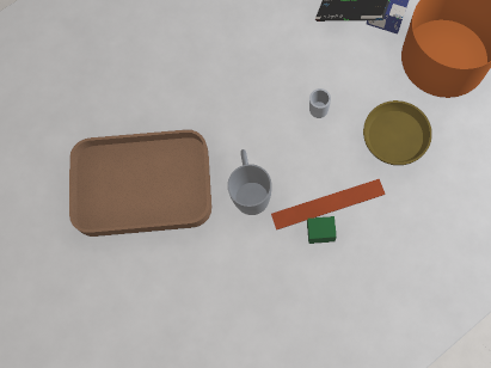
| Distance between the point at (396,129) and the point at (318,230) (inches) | 9.8 |
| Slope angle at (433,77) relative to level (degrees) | 89 |
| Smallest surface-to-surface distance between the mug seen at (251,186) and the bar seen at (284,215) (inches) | 0.5 |
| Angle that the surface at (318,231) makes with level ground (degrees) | 2 |
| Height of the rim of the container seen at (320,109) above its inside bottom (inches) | 1.8 |
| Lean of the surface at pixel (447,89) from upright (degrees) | 1 |
